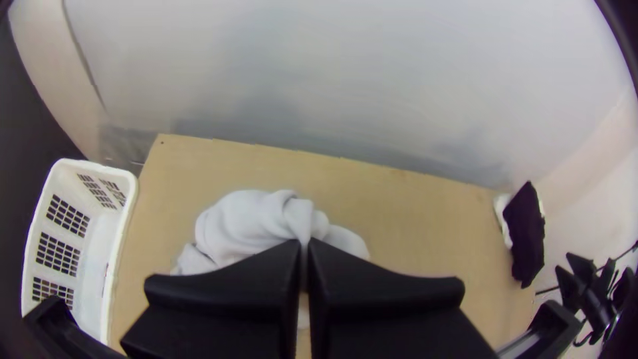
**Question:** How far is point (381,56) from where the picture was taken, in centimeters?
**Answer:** 40.4 cm

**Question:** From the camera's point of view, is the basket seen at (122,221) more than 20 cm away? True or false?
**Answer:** true

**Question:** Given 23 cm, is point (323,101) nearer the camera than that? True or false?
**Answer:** false

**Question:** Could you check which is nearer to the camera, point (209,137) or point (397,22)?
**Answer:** point (397,22)

